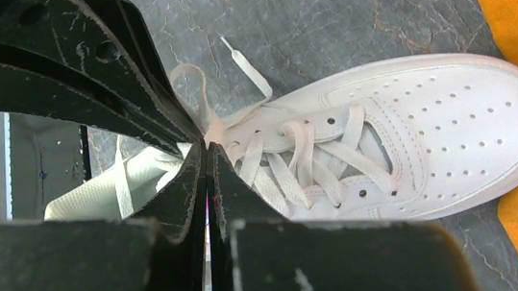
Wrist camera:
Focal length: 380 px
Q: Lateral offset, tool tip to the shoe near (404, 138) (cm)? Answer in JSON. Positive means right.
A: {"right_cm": 9.5}
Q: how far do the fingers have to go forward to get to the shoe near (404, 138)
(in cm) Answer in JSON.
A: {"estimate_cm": 2.3}
